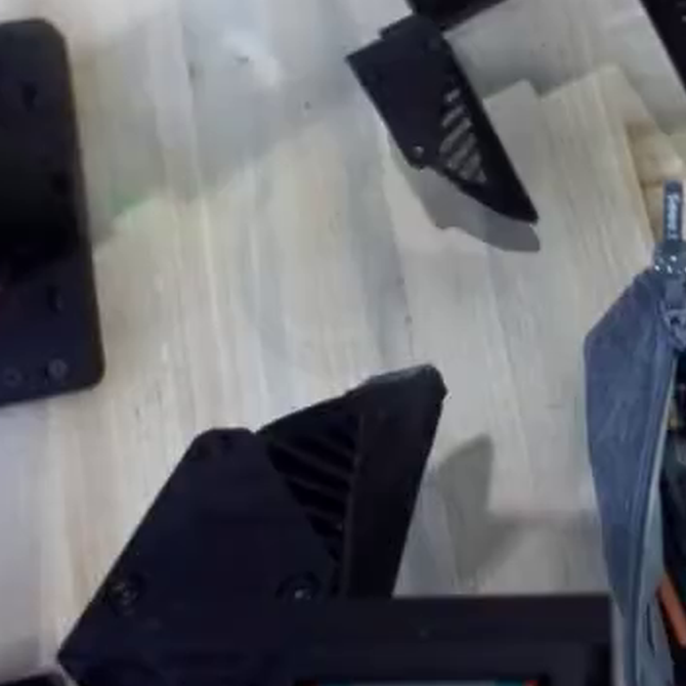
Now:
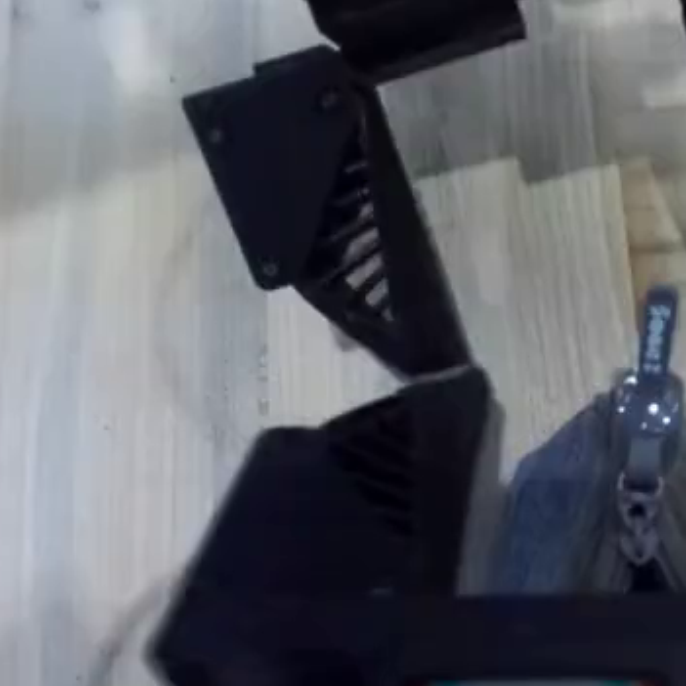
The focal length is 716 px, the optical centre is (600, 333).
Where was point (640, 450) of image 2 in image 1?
[671, 287]
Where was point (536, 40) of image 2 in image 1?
out of view
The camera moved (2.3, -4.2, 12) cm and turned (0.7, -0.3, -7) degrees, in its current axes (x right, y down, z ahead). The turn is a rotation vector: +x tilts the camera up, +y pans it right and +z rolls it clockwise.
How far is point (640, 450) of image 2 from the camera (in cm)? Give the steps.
Match in image 1: (671, 287)
Lens distortion: small
Without the rotation = (671, 287) rotated by (-0.7, 0.3, 7) degrees = (679, 305)
Shift in y = 305 − 450 = -145 px
Pixels from centre = 305 − 333 = -28 px
Depth = (focal length × move down − pixels from centre × move ahead) / shift = (716 × (-4.2) − (-28) × 12) / (-145) = (-3007.2 − (-336)) / (-145) = -2671.2 / (-145) = 18.4 cm
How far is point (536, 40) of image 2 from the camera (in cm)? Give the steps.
Match in image 1: out of view, so can't triangulate
Estimated depth ≈ 29.7 cm
